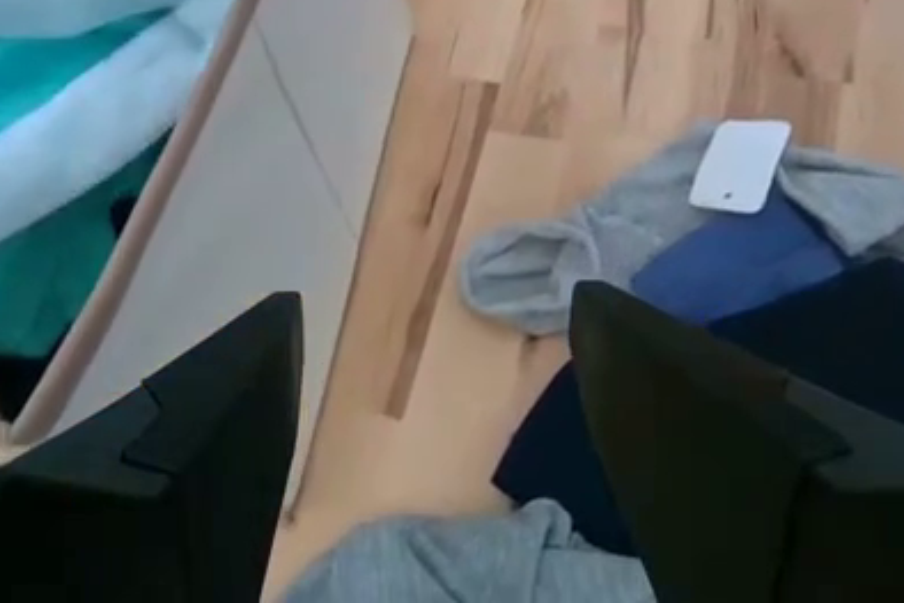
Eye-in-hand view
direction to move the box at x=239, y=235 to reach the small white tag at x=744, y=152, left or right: right
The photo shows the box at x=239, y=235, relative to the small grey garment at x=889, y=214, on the left.
